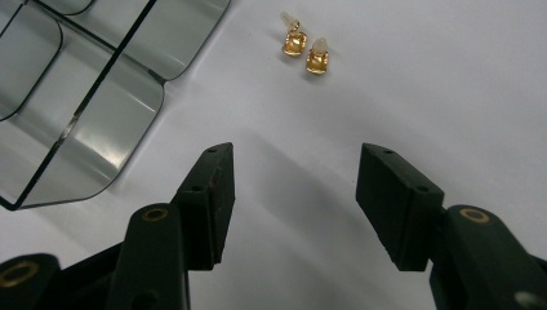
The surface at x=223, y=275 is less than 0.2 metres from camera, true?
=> yep
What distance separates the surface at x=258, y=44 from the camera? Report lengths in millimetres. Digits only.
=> 131
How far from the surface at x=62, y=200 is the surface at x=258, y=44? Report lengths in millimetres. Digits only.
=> 117
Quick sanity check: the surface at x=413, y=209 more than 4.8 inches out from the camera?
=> nope
